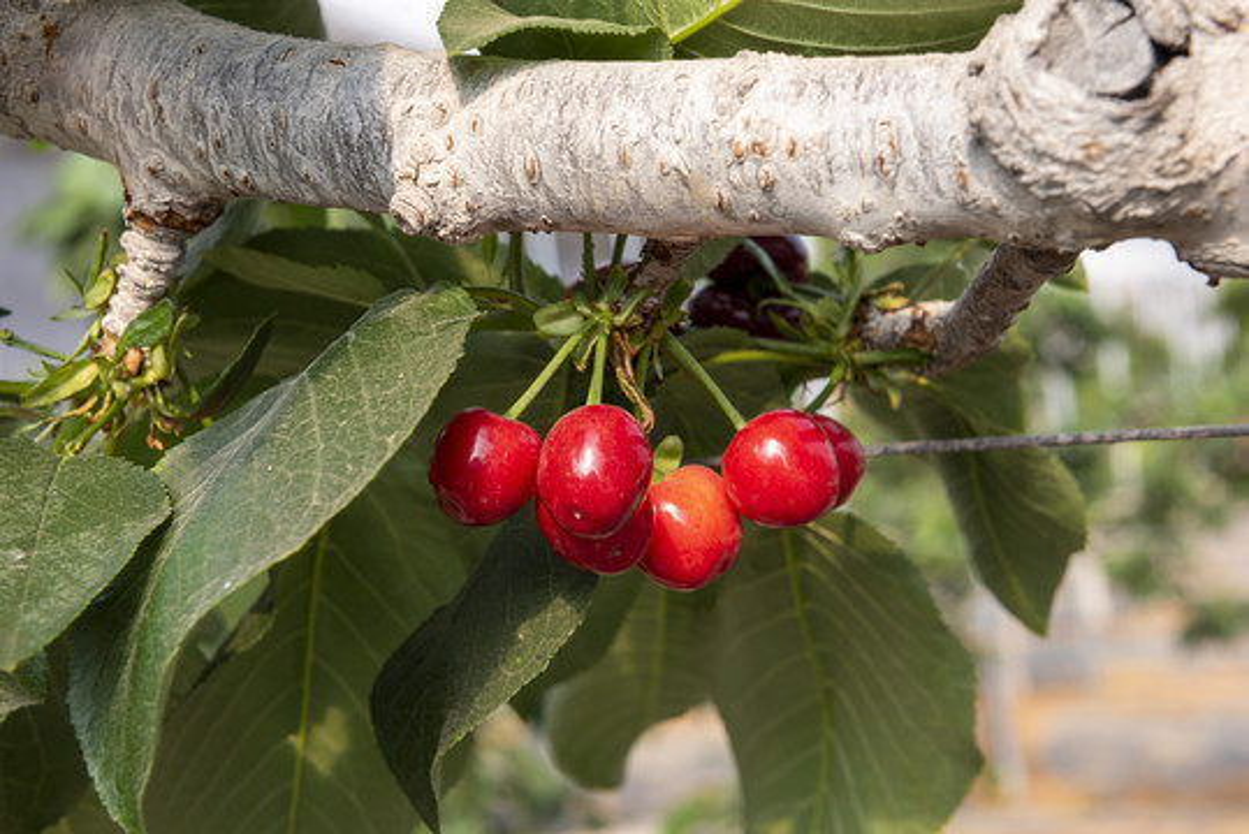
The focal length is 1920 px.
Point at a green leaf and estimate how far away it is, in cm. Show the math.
Pixel: (1002, 485)
Edge pixels: (960, 371), (1043, 631)
Apparent size = √((1043 − 960)² + (631 − 371)²) = 273 px
Actual size ≈ 6.8 cm
Depth = focal length × actual size ÷ apparent size = 1920 × 6.8 ÷ 273 = 47.8 cm
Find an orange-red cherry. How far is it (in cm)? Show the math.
Pixel: (594, 471)
Edge pixels: (580, 533), (608, 406)
Apparent size = √((608 − 580)² + (533 − 406)²) = 130 px
Actual size ≈ 2.3 cm
Depth = focal length × actual size ÷ apparent size = 1920 × 2.3 ÷ 130 = 34.0 cm
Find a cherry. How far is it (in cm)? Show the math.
Pixel: (691, 529)
Edge pixels: (684, 589), (698, 466)
Apparent size = √((698 − 684)² + (589 − 466)²) = 124 px
Actual size ≈ 2.3 cm
Depth = focal length × actual size ÷ apparent size = 1920 × 2.3 ÷ 124 = 35.6 cm
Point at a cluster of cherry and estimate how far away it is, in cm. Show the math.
Pixel: (624, 489)
Edge pixels: (429, 480), (851, 489)
Apparent size = √((851 − 429)² + (489 − 480)²) = 422 px
Actual size ≈ 7.6 cm
Depth = focal length × actual size ÷ apparent size = 1920 × 7.6 ÷ 422 = 34.6 cm
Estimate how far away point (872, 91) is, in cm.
30.1
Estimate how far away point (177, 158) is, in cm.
36.8
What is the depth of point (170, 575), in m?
0.303
